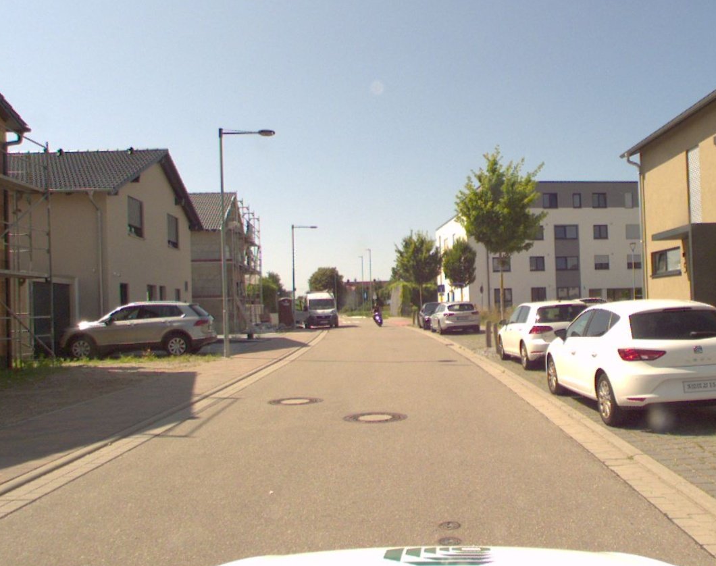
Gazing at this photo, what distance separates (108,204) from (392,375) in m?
13.5

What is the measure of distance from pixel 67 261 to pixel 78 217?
147 cm

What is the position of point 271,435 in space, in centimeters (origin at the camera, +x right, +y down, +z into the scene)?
(-95, 176, 774)

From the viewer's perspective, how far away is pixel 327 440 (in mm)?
7332

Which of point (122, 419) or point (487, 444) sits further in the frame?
point (122, 419)

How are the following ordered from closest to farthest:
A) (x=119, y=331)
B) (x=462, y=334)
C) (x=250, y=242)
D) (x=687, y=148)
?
(x=687, y=148), (x=119, y=331), (x=462, y=334), (x=250, y=242)

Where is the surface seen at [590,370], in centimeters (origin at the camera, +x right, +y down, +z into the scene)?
(298, 109, 798)

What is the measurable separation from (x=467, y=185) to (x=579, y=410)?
1209 cm

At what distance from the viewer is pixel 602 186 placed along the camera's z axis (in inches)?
2354

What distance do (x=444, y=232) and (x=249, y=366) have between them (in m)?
56.2

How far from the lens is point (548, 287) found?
59190 mm

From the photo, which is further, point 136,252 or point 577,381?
point 136,252

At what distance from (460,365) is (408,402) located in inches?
235

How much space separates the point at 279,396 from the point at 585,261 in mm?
53612

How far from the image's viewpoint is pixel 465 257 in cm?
4956

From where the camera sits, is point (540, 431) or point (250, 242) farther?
point (250, 242)

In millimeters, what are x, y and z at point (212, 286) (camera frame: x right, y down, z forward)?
(-8107, 270, 38951)

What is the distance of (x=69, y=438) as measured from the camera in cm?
780

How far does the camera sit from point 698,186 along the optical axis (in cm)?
1745

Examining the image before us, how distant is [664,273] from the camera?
20115 mm

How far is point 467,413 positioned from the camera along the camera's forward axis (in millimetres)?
8740

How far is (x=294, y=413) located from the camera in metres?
9.25

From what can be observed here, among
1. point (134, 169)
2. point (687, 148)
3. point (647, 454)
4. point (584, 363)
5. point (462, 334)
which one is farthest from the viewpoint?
point (462, 334)
